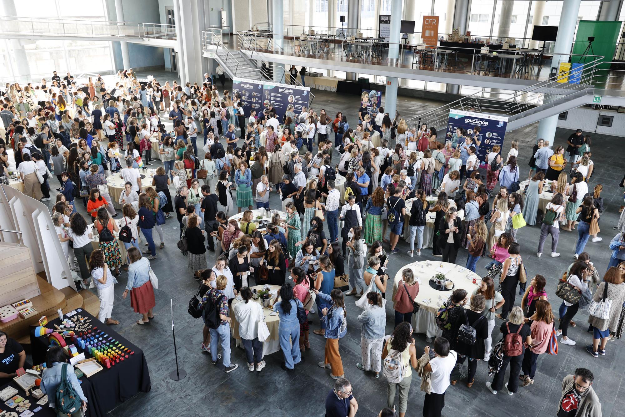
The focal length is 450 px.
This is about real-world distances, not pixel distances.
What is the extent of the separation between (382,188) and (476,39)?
1537cm

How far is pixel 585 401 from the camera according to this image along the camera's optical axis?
4227 mm

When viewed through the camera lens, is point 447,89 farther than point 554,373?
Yes

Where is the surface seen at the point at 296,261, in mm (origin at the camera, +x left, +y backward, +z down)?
(230, -6473, 749)

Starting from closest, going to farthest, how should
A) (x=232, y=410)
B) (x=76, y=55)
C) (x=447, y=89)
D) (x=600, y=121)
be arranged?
1. (x=232, y=410)
2. (x=600, y=121)
3. (x=447, y=89)
4. (x=76, y=55)

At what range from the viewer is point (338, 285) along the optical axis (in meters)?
6.85

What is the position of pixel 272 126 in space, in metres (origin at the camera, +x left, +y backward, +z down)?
(1.04, -11.71, -2.10)

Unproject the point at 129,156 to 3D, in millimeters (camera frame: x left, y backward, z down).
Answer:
(4006, -9953, -1131)

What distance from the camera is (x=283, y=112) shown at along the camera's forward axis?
53.2ft

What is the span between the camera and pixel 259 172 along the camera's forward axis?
33.0 feet

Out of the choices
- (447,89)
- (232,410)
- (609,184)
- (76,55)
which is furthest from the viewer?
(76,55)

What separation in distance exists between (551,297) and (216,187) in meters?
6.40

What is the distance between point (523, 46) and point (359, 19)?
861 centimetres

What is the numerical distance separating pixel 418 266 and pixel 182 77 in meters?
20.5

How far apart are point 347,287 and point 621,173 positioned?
35.0ft

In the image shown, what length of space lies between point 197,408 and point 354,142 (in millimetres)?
7854

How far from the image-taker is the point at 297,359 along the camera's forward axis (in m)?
5.95

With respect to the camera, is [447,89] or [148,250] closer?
[148,250]

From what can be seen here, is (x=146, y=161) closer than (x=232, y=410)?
No

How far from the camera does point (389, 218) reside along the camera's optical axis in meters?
8.18

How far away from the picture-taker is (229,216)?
881 cm

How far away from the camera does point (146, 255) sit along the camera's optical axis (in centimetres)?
859

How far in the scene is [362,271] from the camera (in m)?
7.32
